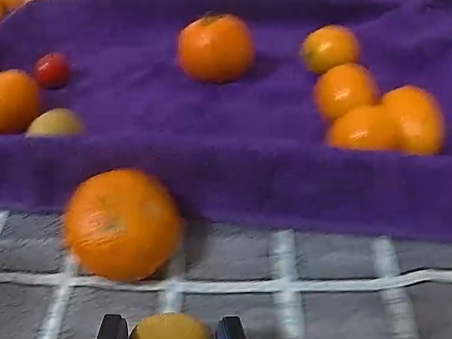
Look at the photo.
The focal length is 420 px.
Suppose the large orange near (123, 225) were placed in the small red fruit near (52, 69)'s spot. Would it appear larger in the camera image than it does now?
no
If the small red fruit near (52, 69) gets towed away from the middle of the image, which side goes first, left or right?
left
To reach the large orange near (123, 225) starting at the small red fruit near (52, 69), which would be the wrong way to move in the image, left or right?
left
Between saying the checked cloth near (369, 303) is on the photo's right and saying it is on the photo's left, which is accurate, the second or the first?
the first
